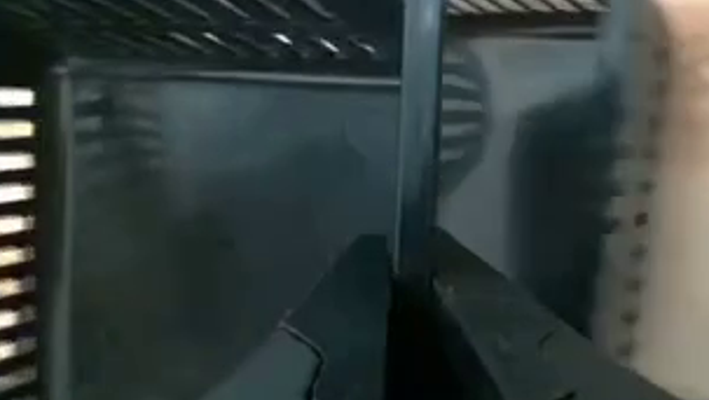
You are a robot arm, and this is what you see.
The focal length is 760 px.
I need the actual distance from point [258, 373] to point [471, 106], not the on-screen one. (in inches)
Estimated: 6 in.

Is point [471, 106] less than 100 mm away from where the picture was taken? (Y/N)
N

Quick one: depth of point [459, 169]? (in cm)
Depth: 20 cm.

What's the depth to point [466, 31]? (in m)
Estimated at 0.19 m.

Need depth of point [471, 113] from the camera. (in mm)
I'd estimate 194 mm.

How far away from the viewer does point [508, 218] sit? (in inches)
Its depth is about 7 in.

